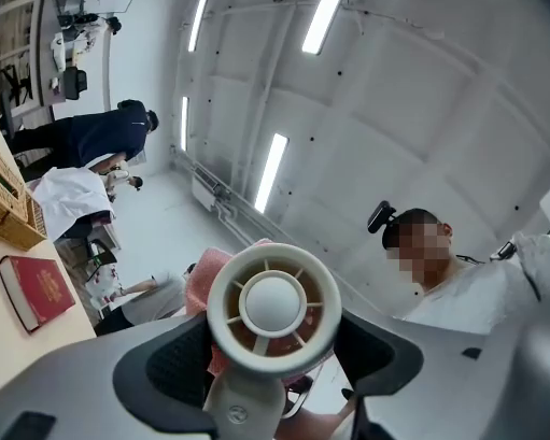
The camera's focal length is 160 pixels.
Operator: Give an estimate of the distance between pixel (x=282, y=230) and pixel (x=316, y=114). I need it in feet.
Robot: 6.5 ft.
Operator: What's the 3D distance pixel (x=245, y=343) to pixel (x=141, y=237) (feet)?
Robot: 12.6 ft.
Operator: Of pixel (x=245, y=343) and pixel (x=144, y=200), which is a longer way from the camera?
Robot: Pixel (x=144, y=200).
